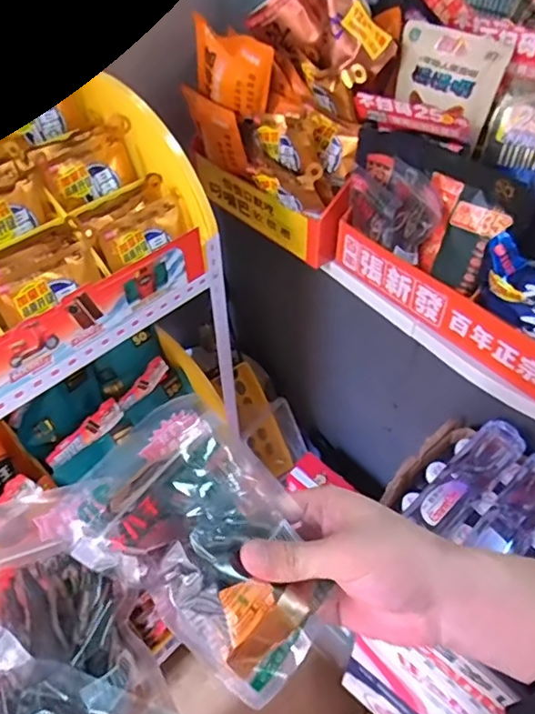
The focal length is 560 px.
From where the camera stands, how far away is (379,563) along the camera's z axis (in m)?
0.316

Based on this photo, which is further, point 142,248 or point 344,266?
point 344,266

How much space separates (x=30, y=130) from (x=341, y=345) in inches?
23.70

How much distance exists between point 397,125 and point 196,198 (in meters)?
0.286

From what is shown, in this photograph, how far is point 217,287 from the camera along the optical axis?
0.837 metres

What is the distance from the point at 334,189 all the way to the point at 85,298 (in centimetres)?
40.2

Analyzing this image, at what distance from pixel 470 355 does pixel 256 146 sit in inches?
18.28

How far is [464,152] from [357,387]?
18.80 inches

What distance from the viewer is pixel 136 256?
2.424ft

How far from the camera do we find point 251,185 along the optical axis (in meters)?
0.923

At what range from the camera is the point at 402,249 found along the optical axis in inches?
31.21

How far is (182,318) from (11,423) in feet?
1.514

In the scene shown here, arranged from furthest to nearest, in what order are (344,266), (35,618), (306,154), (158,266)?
(344,266)
(306,154)
(158,266)
(35,618)

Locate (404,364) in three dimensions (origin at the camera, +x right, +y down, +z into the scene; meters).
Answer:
(0.219, 0.012, 0.899)

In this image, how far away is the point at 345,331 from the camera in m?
0.993

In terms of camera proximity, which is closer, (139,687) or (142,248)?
(139,687)

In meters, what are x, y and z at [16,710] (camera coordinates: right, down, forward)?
(-0.123, 0.173, 0.274)

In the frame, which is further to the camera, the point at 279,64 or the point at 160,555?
the point at 279,64

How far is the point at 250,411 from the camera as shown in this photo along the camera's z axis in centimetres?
124.4

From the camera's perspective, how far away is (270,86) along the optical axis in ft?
2.828

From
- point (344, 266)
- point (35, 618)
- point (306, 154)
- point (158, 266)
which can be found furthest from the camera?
point (344, 266)

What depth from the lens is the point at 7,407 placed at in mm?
656

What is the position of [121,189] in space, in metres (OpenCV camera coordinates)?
(-0.203, -0.233, 0.782)
